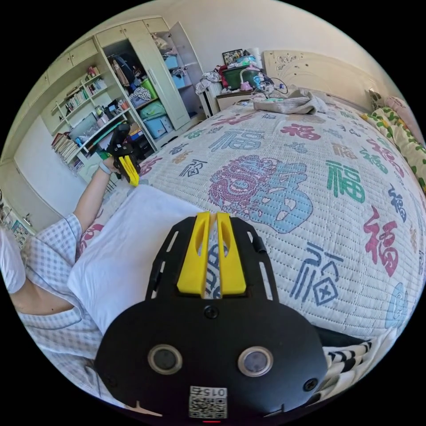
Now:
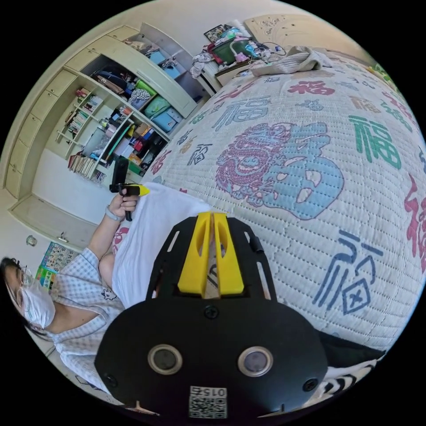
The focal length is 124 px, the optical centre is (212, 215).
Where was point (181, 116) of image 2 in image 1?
[172, 127]
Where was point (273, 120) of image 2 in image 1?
[263, 154]
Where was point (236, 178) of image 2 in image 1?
[227, 195]
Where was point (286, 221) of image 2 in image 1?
[267, 233]
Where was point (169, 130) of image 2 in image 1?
[157, 137]
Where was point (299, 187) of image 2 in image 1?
[279, 209]
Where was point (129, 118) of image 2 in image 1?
[124, 113]
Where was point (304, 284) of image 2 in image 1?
[282, 281]
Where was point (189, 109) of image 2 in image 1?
[182, 122]
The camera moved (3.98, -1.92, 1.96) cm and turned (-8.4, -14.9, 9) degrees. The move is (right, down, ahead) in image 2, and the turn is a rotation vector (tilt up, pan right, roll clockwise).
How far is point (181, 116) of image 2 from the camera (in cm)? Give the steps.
Same point in image 1: (172, 127)
Lens distortion: too large to triangulate
Estimated depth ≈ 188.8 cm
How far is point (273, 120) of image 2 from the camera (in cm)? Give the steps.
Same point in image 1: (263, 154)
Lens distortion: too large to triangulate
Estimated depth ≈ 19.3 cm
